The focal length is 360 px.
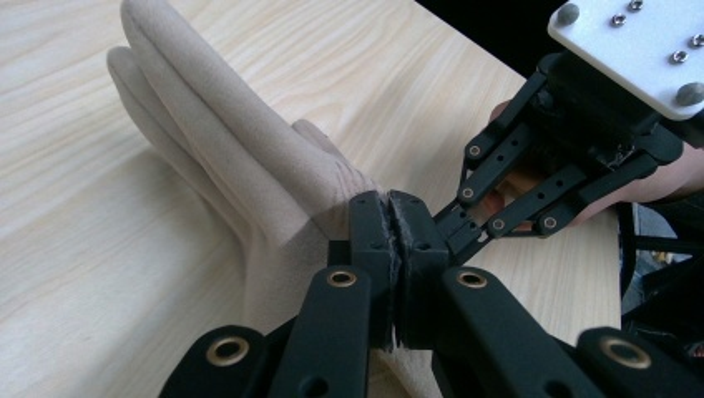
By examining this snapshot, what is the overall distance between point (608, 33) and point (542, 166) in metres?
0.075

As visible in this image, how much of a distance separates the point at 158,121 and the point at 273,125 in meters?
0.070

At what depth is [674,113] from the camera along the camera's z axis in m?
0.116

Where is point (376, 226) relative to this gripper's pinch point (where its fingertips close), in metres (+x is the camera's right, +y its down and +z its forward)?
(-0.004, -0.001, -0.022)

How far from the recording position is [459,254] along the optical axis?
0.579 ft

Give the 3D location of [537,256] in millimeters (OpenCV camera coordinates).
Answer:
(126, 39, 244)

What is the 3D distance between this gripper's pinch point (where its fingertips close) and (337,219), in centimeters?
2.0

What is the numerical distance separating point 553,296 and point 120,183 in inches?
10.01

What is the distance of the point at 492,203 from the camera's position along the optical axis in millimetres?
190

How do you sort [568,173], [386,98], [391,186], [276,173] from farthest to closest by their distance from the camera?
[386,98]
[391,186]
[568,173]
[276,173]

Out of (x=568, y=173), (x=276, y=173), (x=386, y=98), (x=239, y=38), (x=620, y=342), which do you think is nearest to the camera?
(x=620, y=342)

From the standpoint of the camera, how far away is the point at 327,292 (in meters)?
0.069

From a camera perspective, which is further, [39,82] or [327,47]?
[327,47]

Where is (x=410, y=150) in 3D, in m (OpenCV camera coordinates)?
(0.042, -0.035, 0.257)

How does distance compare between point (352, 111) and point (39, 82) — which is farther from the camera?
point (352, 111)

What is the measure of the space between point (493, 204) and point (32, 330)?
20.3 cm

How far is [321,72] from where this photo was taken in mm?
266

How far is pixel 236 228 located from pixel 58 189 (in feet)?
0.245

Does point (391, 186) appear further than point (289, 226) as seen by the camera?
Yes

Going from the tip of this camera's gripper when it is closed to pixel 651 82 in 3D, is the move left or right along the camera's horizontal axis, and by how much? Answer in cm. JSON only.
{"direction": "right", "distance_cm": 9.0}

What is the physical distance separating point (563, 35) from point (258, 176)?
0.404 feet

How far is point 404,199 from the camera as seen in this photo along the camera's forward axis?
11.3 cm

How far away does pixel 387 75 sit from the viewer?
29.7 centimetres

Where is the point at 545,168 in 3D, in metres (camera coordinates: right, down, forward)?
(0.100, -0.016, 0.186)

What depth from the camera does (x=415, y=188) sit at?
0.237m

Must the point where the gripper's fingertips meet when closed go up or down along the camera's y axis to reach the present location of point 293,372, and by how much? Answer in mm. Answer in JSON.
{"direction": "down", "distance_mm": 17}

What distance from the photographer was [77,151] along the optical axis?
16.4 cm
